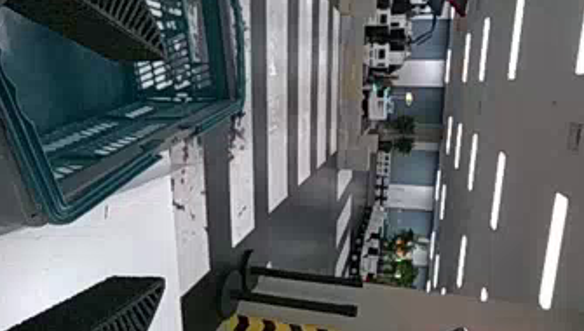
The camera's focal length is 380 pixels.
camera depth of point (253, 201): 297.2 centimeters
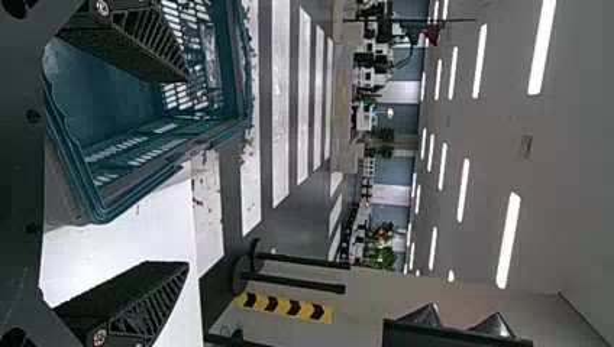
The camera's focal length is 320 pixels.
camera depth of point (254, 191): 282.4 centimeters
